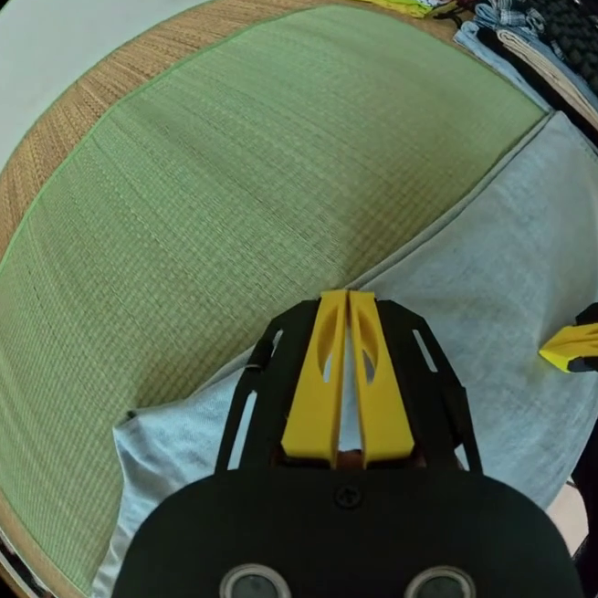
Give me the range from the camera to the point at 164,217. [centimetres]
about 23.3 centimetres
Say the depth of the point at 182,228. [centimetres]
about 23.0 centimetres
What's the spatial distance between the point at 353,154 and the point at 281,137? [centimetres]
about 7.8 centimetres
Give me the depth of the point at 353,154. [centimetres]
about 23.0 centimetres
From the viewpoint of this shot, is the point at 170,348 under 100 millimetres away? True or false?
false
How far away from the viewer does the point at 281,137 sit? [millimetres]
about 240 millimetres
